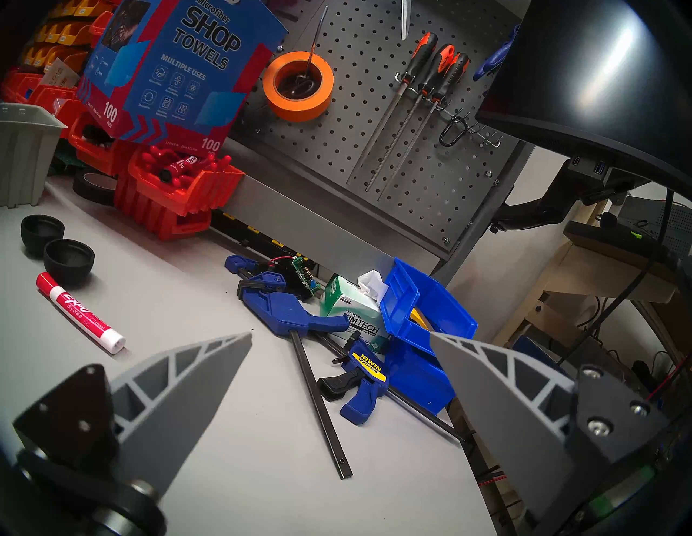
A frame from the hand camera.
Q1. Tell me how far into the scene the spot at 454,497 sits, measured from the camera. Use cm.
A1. 25.0

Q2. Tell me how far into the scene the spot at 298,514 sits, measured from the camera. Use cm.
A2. 17.0

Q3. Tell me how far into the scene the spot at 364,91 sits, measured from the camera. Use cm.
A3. 44.8

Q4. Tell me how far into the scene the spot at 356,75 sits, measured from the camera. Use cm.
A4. 44.1

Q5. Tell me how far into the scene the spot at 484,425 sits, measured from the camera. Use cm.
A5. 7.2

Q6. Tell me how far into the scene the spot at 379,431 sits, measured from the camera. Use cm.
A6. 30.0

